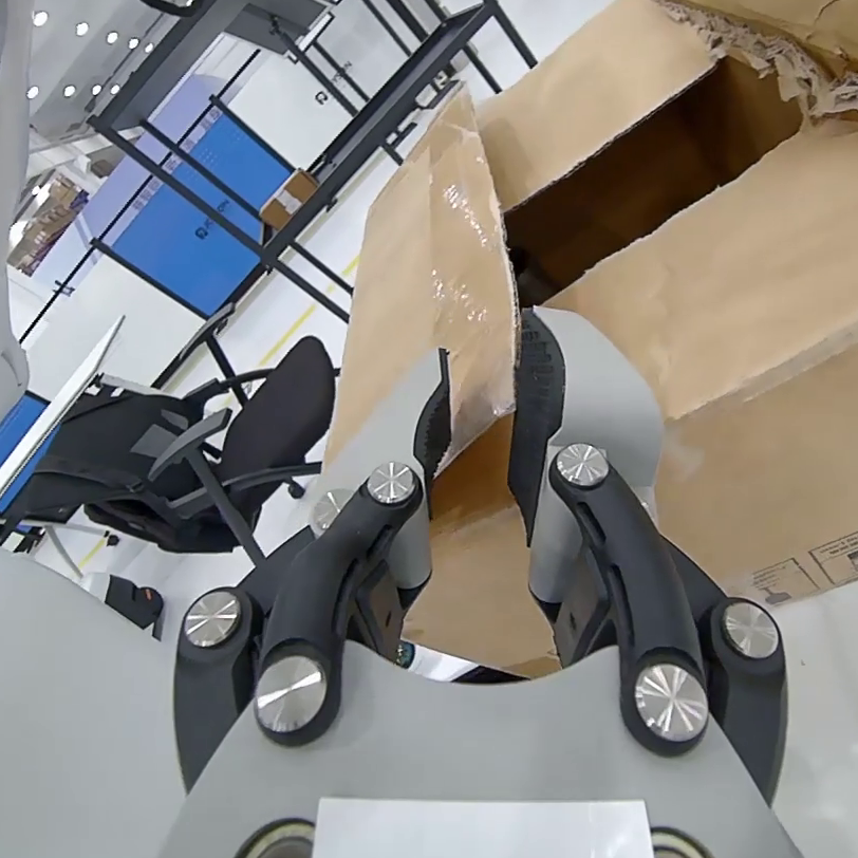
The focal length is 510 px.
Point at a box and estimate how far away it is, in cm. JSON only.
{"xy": [300, 185], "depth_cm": 126.7}
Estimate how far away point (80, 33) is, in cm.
366.1
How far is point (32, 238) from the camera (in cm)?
387.0
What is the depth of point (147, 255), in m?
3.460
